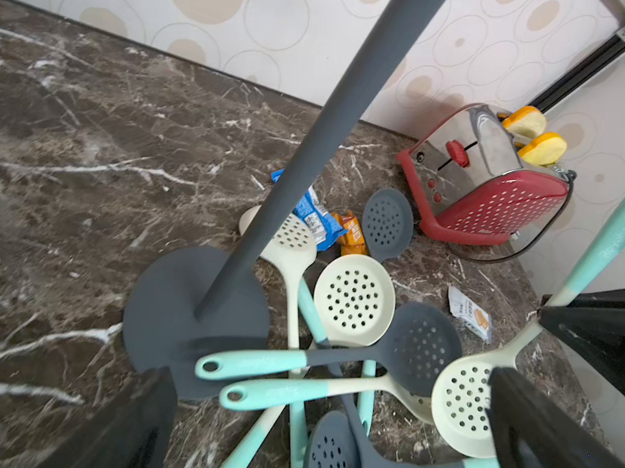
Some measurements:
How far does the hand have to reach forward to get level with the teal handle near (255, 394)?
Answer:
11.8cm.
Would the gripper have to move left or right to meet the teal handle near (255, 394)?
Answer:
Left.
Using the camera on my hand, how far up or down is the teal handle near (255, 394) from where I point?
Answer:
Down: 18.1cm.
